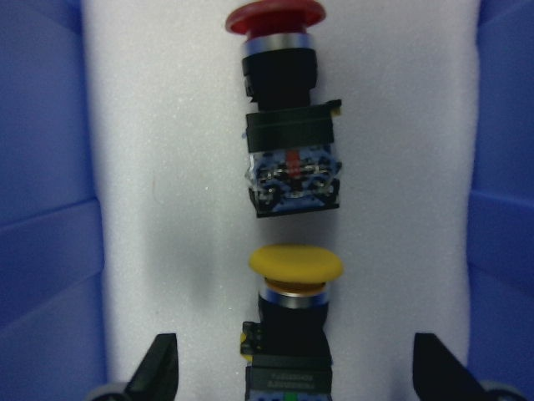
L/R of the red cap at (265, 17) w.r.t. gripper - Left.
